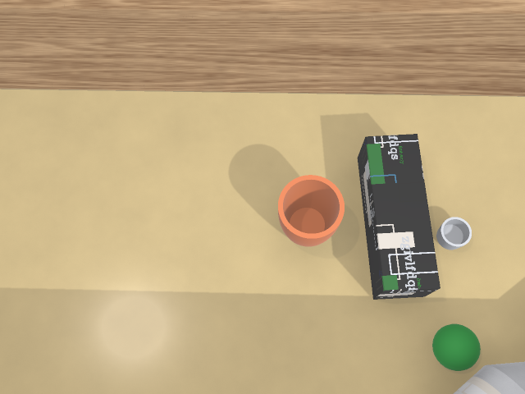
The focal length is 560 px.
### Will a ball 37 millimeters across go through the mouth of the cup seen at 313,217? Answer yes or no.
Yes

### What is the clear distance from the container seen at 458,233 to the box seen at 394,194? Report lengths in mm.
20

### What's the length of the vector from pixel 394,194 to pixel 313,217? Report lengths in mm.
90

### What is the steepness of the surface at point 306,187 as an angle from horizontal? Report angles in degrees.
87

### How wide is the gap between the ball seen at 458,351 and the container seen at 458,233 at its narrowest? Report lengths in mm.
76

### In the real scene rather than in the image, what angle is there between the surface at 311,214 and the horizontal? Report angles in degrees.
0

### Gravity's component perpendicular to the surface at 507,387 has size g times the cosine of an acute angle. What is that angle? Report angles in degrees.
29

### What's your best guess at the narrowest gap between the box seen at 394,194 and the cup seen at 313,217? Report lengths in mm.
30

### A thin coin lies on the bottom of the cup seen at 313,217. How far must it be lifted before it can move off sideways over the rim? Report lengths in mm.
65

